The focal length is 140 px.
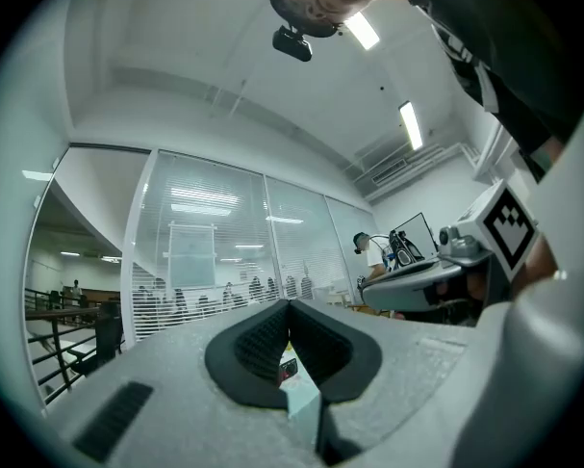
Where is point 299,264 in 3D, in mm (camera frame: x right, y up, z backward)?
(74, -291, -1377)

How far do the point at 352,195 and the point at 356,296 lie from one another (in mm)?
2149

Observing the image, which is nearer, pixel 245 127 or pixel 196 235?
pixel 196 235

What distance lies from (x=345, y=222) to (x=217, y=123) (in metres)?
2.32

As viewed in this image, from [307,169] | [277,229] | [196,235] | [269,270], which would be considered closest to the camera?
[196,235]

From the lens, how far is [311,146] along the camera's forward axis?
2582 millimetres

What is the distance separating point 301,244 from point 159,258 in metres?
1.21

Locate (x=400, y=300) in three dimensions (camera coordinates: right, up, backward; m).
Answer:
(0.101, -0.063, -0.111)

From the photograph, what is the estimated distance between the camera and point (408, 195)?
2.95m

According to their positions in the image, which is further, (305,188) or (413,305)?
(305,188)

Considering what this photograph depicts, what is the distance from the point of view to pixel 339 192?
103.01 inches

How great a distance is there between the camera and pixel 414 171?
8.263ft

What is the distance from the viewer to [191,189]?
3.228ft

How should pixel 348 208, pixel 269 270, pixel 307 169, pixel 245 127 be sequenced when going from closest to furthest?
pixel 269 270 → pixel 245 127 → pixel 307 169 → pixel 348 208

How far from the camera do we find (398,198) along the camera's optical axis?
10.309ft

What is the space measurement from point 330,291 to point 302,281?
418 millimetres

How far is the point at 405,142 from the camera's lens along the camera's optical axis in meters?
2.44

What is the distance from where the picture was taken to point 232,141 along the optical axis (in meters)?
1.42

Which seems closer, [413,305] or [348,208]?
[413,305]

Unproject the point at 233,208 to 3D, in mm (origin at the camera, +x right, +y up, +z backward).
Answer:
(-495, 214, -1165)

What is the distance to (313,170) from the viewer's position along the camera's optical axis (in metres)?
2.29

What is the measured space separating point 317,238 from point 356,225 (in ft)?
4.15

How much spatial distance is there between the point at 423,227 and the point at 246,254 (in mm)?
2913
